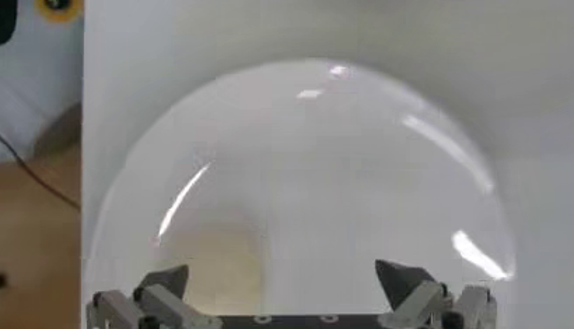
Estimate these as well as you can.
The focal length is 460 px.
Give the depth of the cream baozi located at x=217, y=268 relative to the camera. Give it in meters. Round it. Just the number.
0.34
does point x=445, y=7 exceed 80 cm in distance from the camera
no
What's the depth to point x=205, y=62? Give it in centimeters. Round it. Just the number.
35
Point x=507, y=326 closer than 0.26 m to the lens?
no
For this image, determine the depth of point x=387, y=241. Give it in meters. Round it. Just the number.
0.36
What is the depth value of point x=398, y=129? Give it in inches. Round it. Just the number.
14
